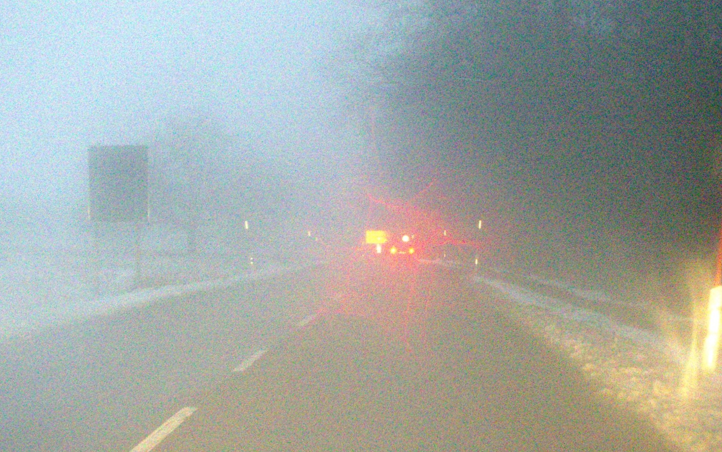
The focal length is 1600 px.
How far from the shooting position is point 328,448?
10.8m

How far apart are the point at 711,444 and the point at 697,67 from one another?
1834cm

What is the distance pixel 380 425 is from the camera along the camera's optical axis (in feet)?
39.4

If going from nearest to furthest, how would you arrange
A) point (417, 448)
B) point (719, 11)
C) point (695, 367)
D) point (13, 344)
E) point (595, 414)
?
point (417, 448) < point (595, 414) < point (695, 367) < point (13, 344) < point (719, 11)

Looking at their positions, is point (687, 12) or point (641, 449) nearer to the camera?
point (641, 449)

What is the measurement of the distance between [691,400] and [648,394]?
1357mm

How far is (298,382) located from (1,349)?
5287 millimetres

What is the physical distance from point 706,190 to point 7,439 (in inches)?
280

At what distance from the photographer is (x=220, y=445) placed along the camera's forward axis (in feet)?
36.2

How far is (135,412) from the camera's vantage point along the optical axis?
1253 centimetres

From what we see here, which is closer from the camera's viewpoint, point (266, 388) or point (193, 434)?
point (193, 434)

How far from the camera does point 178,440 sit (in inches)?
438

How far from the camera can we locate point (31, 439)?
11082mm

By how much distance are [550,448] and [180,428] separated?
2.70 m

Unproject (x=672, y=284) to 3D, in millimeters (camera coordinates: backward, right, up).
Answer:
(-15073, 2944, -547)

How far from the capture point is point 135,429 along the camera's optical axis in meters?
11.5

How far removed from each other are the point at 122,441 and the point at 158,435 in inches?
13.6

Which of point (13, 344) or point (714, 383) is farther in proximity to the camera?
point (13, 344)

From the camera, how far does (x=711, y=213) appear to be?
48.7 ft

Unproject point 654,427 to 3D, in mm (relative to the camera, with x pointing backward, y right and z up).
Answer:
(-12578, 2314, -1577)

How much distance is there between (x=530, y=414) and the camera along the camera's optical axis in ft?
43.1

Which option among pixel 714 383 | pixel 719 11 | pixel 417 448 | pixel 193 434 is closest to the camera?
pixel 417 448

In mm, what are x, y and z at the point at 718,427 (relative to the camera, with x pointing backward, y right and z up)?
(-11354, 2544, -1422)
